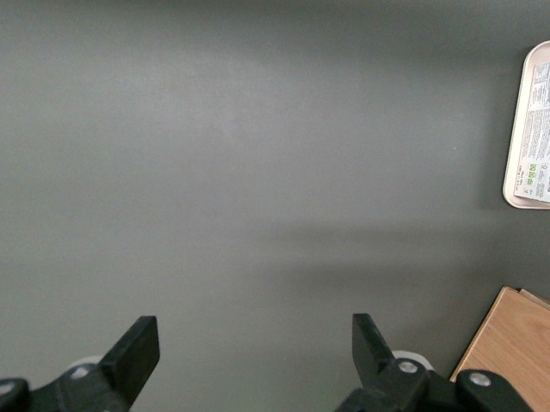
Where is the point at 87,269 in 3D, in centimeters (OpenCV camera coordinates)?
(-34.1, 10.5, 59.5)

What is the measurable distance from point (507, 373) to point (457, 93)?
1.535 ft

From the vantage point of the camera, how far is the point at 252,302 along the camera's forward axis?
60.8 cm

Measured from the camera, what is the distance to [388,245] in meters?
0.58

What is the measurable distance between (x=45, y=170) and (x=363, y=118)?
1.768 feet

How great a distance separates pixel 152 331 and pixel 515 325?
625 mm

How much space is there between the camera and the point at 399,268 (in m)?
0.59

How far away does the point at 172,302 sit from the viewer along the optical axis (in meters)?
0.61

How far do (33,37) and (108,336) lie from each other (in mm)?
527

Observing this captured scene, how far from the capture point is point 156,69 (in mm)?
529

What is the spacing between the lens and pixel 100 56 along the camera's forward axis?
525mm

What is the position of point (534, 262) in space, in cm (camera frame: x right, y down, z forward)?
(45.8, 9.2, 59.1)

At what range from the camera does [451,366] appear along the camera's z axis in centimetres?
64.4

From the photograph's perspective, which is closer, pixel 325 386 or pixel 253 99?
pixel 253 99

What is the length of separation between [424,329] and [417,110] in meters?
0.40

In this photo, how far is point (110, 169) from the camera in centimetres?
56.0

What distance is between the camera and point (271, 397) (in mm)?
649

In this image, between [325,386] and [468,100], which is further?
[325,386]

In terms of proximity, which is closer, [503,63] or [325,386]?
[503,63]

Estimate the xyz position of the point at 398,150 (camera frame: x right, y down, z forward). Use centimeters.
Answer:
(20.1, -10.0, 55.3)

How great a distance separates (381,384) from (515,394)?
0.114 feet
